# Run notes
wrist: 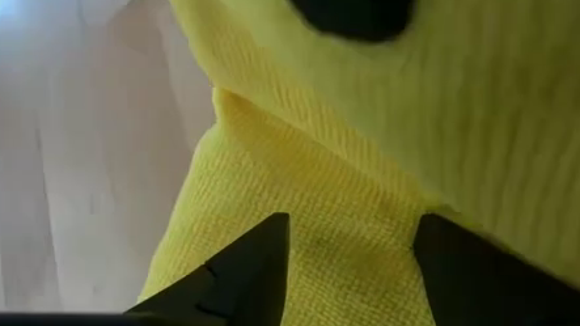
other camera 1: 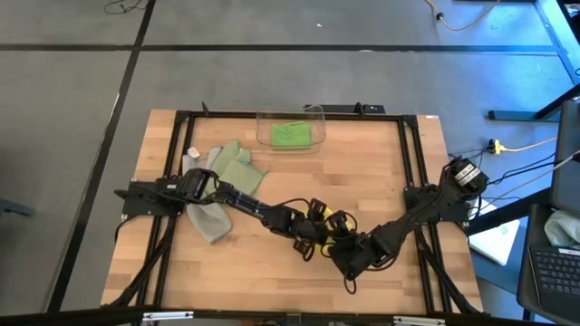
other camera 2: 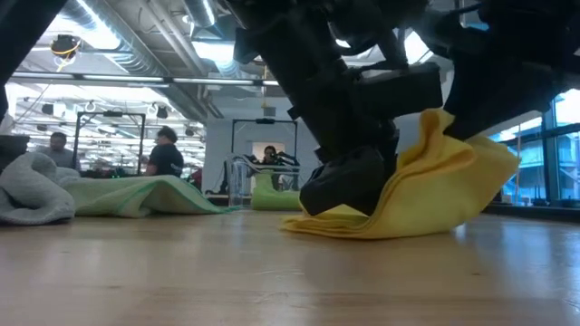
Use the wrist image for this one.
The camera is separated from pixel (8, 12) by 9.5 inches.
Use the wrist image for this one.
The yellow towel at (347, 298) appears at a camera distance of 4.5 inches.
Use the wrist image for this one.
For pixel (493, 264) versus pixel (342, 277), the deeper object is pixel (342, 277).
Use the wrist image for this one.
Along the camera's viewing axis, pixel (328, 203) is 4.9 inches out.
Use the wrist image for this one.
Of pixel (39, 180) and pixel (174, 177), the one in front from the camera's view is pixel (174, 177).
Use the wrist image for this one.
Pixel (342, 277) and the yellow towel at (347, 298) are 0.2 inches apart.
